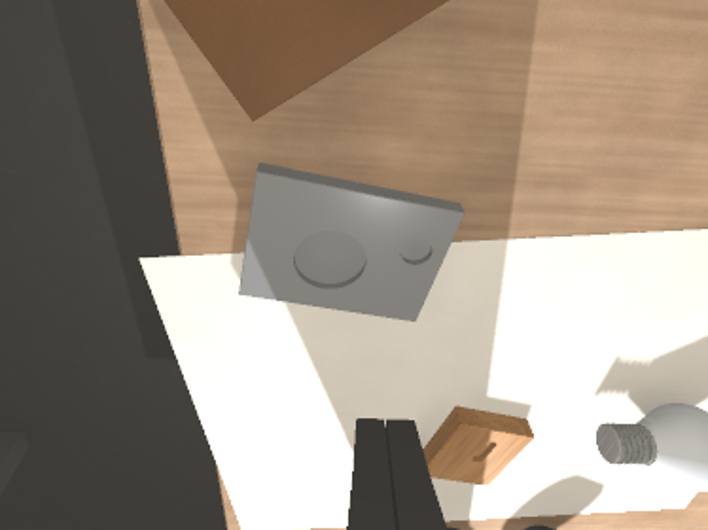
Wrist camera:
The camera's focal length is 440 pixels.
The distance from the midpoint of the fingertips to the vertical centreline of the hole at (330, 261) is 3.8 cm.
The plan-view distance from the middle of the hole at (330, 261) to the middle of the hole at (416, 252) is 4.5 cm.
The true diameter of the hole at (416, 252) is 1.7 cm.
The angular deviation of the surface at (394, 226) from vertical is 90 deg.
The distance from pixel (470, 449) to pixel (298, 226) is 22.6 cm.
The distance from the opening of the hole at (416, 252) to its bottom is 0.4 cm.
